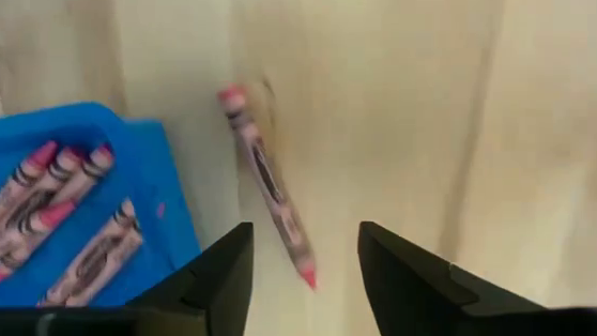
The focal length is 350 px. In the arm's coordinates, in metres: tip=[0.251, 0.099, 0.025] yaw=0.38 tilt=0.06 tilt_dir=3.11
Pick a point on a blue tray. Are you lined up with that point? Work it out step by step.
Blue tray: pixel (1, 150)
Going straight down, the gripper lands at: (308, 190)
Error right in the image ≈ -0.121 m
Error up in the image ≈ 0.017 m
Image right, in the arm's axes = (cos(yaw), sin(yaw)) = (cos(0.38), sin(0.38)) = (0.929, 0.371)
Image up, in the arm's axes = (-sin(yaw), cos(yaw)) = (-0.371, 0.929)
Move = error right × image right + error up × image up = -0.121 × (0.929, 0.371) + 0.017 × (-0.371, 0.929) = (-0.119, -0.029) m
Goal = tip + move = (0.251, 0.099) + (-0.119, -0.029) = (0.132, 0.070) m
Length of the move = √((-0.119)² + (-0.029)²) = 0.122 m
Lined up (within 0.02 m)? 0.122 ≥ 0.02, so no
